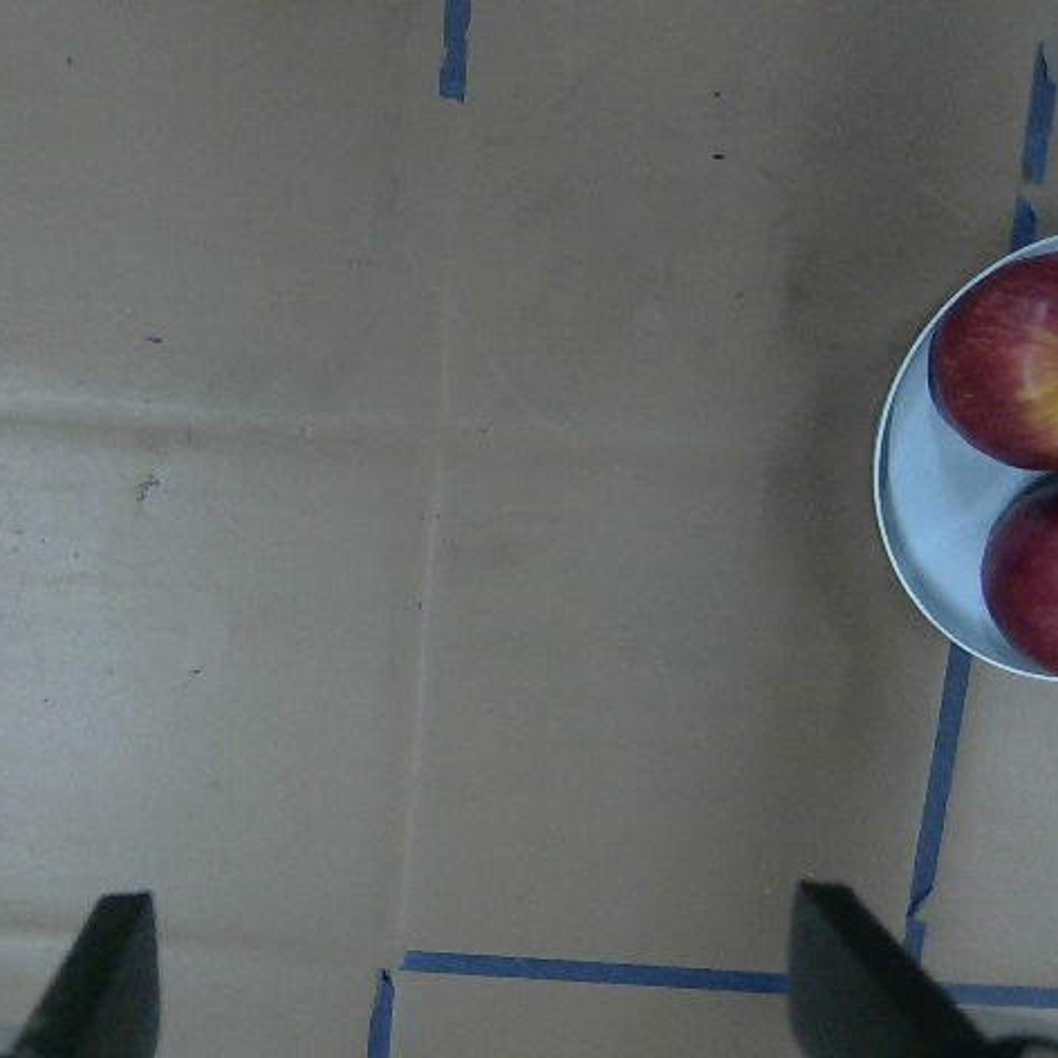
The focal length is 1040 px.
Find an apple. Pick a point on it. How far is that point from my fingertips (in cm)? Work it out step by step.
Where the fingertips would meet: pixel (467, 916), depth ≈ 16.0 cm
Apple: pixel (1016, 353), depth ≈ 35.7 cm
Ahead = object depth - fingertip depth = 35.7 - 16.0 = 19.7 cm
Right of the fingertips ≈ 20.4 cm
Down from the fingertips ≈ -12.3 cm
Total distance = sqrt(ahead^2 + right^2 + down^2) = sqrt(19.7^2 + 20.4^2 + (-12.3)^2) = 30.9 cm
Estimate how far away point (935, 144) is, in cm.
40.8
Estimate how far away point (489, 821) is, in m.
0.45
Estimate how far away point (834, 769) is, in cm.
44.9
